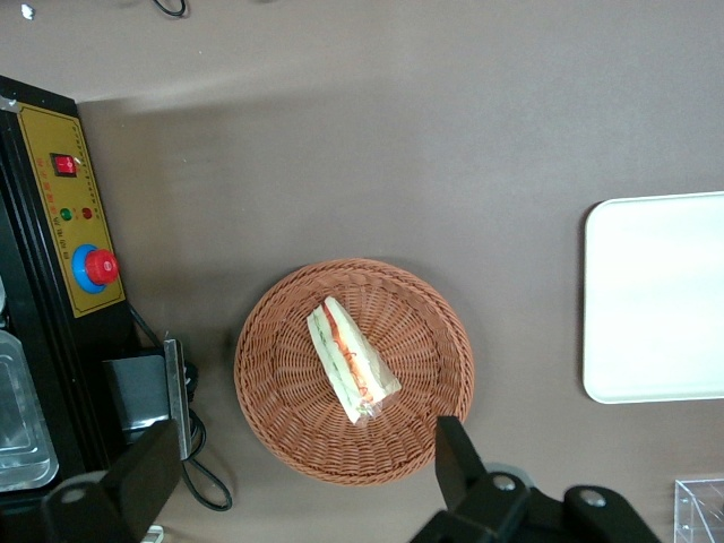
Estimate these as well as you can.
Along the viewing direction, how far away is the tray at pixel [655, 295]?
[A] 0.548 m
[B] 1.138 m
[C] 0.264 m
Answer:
A
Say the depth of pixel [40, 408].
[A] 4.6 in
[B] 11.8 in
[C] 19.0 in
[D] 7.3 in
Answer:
C
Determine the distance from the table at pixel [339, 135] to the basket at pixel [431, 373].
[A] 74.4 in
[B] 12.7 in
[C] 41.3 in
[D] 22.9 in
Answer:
B
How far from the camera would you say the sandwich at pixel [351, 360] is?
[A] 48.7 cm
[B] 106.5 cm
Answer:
A
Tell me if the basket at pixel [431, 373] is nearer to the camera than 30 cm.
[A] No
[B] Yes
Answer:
A
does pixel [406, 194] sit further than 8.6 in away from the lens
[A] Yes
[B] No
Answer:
A
